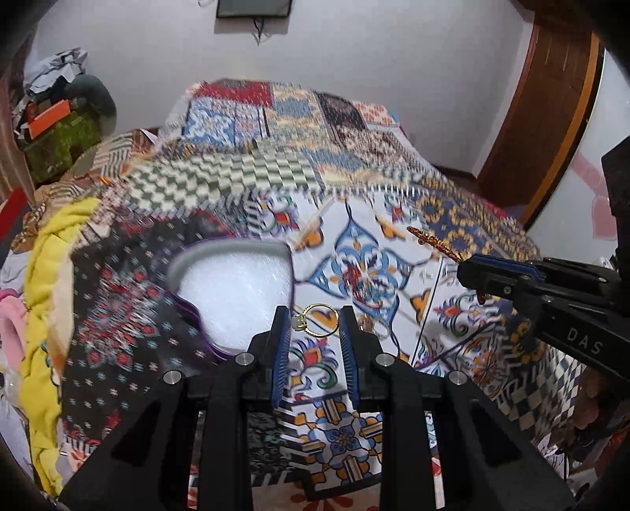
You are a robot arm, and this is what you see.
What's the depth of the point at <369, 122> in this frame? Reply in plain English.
The camera depth at the point at <369, 122> is 0.686 m.

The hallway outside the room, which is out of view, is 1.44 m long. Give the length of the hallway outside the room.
1.44 m

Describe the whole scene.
A bed covered in a colourful patchwork-style print stands in a room with pale walls and a brown door. Two black grippers reach in over it, one holding a gold-coloured ring near an open purple-edged container with a white interior, the other holding a beaded strand. Clothes and other fabrics are piled along the left side.

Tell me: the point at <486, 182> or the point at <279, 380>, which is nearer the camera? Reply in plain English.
Checking the point at <486, 182> against the point at <279, 380>, the one with less depth is the point at <279, 380>.

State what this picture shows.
Black gripper jaws hold a gold-coloured ring over a bed with a patchwork-patterned cover, with an open container to the left and another gripper at the right.

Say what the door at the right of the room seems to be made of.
Brown wood

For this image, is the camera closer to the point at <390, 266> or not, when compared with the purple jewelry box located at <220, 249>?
no

